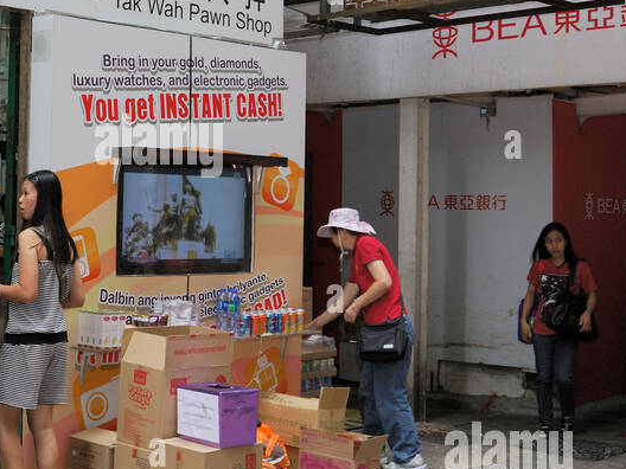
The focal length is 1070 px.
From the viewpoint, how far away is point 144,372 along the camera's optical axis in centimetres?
618

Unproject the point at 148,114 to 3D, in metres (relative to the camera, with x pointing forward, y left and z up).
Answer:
(7.18, 1.12, 0.82)

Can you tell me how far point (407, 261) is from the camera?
32.6ft

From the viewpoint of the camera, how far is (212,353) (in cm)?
638

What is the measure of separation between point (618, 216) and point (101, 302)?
252 inches

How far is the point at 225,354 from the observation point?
21.2 ft

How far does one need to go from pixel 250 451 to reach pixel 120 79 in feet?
8.52

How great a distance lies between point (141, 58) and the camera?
714cm

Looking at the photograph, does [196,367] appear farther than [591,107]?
No

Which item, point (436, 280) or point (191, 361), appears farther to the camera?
point (436, 280)

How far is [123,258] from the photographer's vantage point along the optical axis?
706cm

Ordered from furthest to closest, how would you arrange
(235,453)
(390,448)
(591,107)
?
1. (591,107)
2. (390,448)
3. (235,453)

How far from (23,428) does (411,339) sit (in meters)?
3.51

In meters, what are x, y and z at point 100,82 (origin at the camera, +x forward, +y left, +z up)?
(6.84, 1.39, 1.00)

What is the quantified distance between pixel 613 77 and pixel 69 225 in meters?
4.64

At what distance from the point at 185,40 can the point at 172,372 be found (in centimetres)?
255

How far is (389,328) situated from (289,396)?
92cm

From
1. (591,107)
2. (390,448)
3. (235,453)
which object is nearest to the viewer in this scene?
(235,453)

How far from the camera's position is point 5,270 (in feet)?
23.9

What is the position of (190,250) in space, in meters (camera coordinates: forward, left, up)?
(7.55, 0.87, -0.11)

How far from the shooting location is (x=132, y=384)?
6243 mm

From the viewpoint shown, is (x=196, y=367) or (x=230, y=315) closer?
(x=196, y=367)

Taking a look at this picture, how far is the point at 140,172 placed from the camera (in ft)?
23.5
